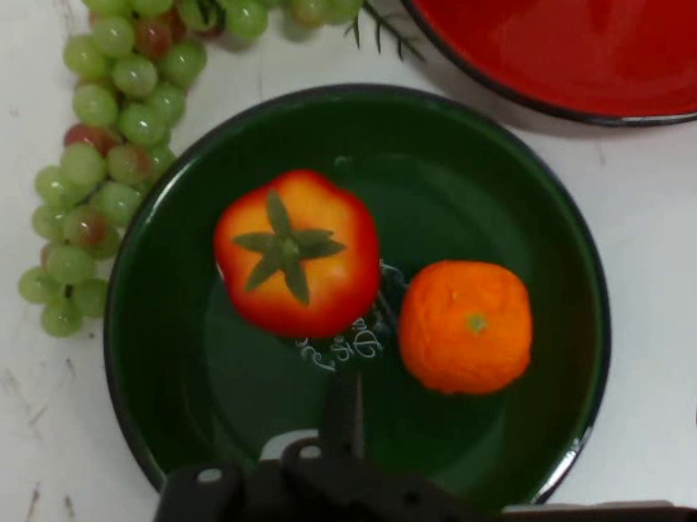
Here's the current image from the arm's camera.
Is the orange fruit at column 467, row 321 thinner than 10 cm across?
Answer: Yep.
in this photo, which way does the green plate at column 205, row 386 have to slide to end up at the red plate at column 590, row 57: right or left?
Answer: Right.
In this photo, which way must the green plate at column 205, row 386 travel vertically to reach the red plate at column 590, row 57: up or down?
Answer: Up.
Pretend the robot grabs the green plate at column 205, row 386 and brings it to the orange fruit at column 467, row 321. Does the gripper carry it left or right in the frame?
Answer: Right.
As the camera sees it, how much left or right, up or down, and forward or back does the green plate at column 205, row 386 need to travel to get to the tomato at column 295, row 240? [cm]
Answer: Right: 4.9 cm, up: 6.5 cm and back: 4.8 cm.
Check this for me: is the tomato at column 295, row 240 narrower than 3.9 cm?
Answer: Nope.
